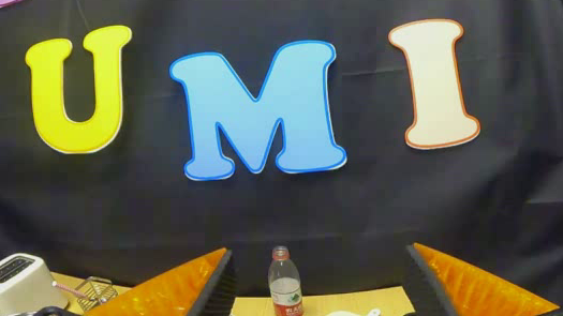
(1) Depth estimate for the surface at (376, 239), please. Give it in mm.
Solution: 727
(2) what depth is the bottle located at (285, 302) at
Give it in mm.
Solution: 634
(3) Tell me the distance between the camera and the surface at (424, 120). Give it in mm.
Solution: 656
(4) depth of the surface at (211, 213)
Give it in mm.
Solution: 751
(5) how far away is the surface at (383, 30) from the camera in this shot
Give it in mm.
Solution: 636
